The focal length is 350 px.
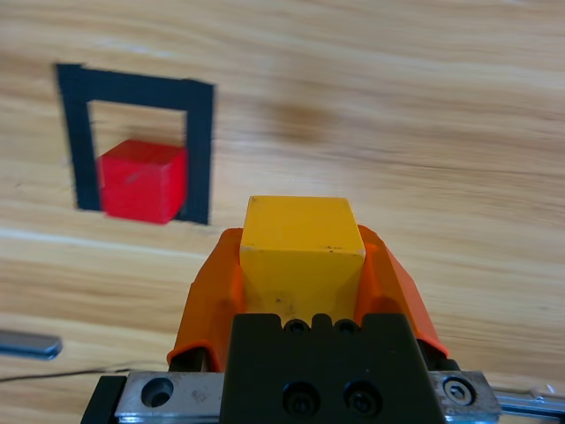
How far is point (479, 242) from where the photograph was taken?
0.859 feet

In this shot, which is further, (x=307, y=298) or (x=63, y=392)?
(x=63, y=392)

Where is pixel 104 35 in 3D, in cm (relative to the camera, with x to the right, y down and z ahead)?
(-10.7, -11.0, 20.6)

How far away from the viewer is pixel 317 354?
0.236 ft

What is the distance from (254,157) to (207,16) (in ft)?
0.289

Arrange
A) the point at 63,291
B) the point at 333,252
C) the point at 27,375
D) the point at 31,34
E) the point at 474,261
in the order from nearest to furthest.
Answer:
1. the point at 333,252
2. the point at 31,34
3. the point at 474,261
4. the point at 63,291
5. the point at 27,375

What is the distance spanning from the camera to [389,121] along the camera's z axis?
223 mm

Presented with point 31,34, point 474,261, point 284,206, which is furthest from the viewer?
point 474,261

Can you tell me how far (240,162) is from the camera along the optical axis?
23.9 cm

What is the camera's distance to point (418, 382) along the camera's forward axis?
6.6cm

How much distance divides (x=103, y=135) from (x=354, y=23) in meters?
0.176

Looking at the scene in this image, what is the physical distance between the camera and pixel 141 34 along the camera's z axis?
0.672 ft

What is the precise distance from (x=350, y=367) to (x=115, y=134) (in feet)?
0.740

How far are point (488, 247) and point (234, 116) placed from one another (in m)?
0.213

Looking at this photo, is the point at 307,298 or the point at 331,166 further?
the point at 331,166

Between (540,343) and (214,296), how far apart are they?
33.7cm

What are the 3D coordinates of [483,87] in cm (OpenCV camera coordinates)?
(12.4, -8.1, 21.1)

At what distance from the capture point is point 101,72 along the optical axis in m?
0.215

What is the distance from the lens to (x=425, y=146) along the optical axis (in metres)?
0.229

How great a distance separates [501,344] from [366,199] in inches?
7.80

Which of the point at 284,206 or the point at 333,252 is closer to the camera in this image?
the point at 333,252

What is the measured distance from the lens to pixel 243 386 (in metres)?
0.066

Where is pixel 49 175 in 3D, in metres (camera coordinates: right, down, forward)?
(-0.169, -0.032, 0.249)
